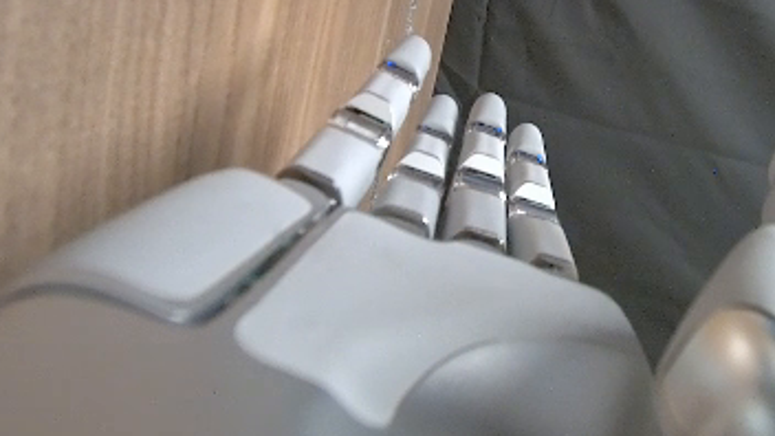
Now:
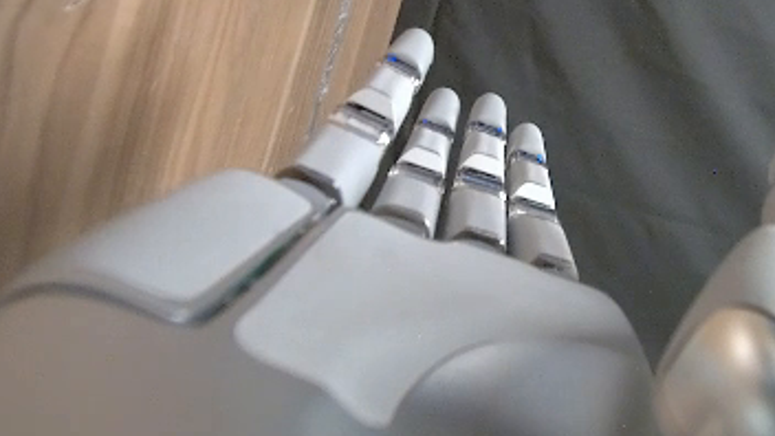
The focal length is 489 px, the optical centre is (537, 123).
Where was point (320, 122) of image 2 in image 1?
hidden
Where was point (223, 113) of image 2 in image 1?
[344, 25]
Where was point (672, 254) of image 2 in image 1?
[741, 194]
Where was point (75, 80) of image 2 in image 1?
out of view
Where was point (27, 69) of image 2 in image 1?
out of view
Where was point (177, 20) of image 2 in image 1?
out of view
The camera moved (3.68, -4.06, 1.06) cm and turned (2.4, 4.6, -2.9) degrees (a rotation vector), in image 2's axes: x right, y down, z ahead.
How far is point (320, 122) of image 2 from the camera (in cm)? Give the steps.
Match in image 1: hidden, so can't triangulate
Estimated depth: about 43.2 cm
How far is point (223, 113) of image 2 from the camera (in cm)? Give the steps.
Match in image 1: (344, 25)
Lens distortion: small
Corrected for the turn = (344, 25) rotated by (-2.4, -4.6, 2.9) degrees = (304, 32)
Shift in x = 304 - 223 = 81 px
Pixels from centre = 304 - 537 = -233 px
Depth = (focal length * move right - pixels from centre * move ahead) / shift = (489 * 3.68 - (-233) * 1.06) / 81 = (1799.52 - (-246.98)) / 81 = 2046.5 / 81 = 25.3 cm
